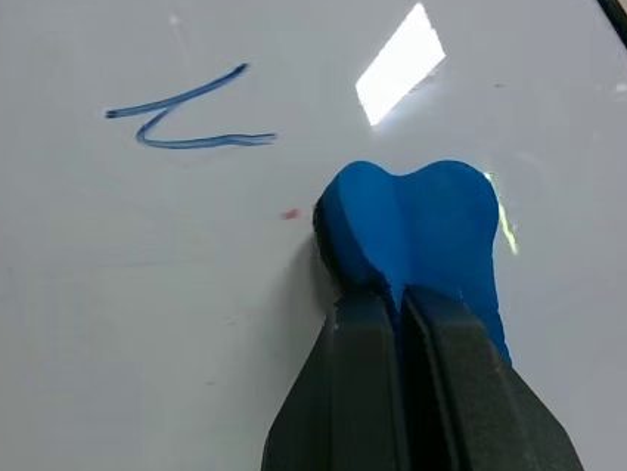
Query: which is nearer, the eraser at (416, 236) or point (453, 448)
Format: JSON
Result: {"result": "point (453, 448)"}
Query: What's the camera depth reading for point (120, 451), in centimetres? Format: JSON
Result: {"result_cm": 11.0}
Query: What is the direct line distance between point (565, 456) and the eraser at (416, 236), in centimetres? Format: JSON
Result: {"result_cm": 5.4}
Query: Is point (207, 365) less than 7.7 cm away from where the picture was taken? Format: JSON
Result: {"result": false}
Query: Is distance camera to point (279, 279) smaller than 7 cm? Format: JSON
Result: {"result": false}
Query: What depth does the camera see point (40, 393) at, in centimetres? Format: JSON
Result: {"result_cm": 11.4}
